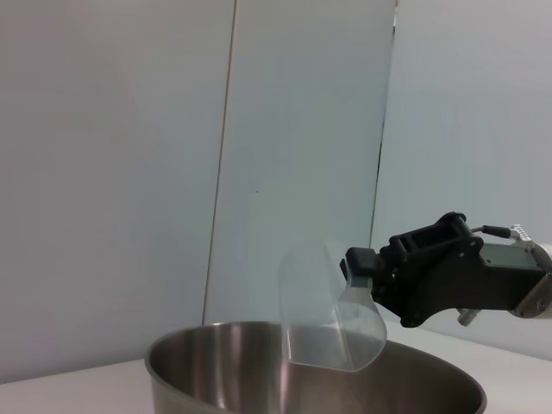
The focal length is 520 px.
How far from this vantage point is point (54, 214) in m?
0.517

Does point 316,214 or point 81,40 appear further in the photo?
point 316,214

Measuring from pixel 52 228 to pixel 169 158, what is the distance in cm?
15.4

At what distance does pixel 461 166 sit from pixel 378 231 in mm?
189

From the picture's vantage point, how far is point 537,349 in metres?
0.757

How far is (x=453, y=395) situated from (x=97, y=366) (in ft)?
1.248

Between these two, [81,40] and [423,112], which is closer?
[81,40]

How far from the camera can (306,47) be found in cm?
76.1

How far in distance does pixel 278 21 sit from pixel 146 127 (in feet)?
0.838

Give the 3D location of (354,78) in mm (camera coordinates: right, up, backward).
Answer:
(138, 214, -859)

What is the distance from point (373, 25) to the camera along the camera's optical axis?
879mm

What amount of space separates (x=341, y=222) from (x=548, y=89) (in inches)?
14.20

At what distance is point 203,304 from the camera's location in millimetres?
676

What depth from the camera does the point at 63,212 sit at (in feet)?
1.716

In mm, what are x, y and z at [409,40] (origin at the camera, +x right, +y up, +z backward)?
(240, 291, -914)

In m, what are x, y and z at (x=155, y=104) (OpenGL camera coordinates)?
(-0.127, 0.116, -0.584)

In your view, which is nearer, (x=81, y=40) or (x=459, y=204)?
(x=81, y=40)

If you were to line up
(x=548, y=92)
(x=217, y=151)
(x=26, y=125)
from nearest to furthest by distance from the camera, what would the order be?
1. (x=26, y=125)
2. (x=217, y=151)
3. (x=548, y=92)

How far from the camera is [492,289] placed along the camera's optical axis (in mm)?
384

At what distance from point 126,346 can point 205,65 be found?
339 mm

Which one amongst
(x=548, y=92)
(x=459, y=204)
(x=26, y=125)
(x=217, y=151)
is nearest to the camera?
(x=26, y=125)

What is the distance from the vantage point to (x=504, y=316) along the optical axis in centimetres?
78.7

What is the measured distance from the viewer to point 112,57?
0.539m
